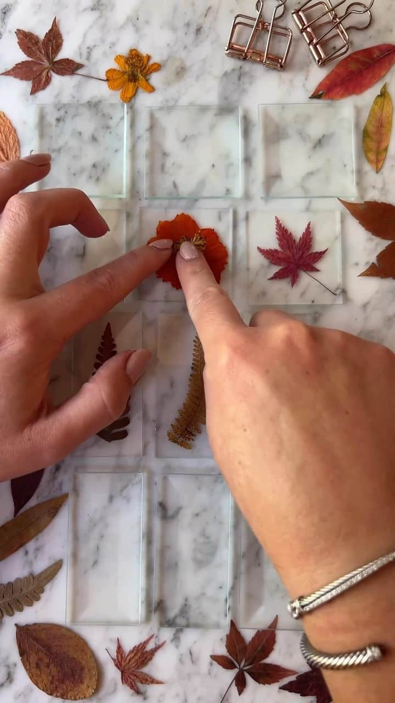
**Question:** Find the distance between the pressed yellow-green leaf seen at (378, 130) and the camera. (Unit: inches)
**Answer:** 13.5

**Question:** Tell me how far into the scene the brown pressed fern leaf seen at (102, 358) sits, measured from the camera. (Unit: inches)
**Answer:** 13.4

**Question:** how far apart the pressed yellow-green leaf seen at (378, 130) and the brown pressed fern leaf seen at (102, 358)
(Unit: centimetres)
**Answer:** 18.0

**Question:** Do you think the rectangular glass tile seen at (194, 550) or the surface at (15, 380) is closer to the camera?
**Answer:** surface at (15, 380)

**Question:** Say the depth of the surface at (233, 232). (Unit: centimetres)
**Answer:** 34.3

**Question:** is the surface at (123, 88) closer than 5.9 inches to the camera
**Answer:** no

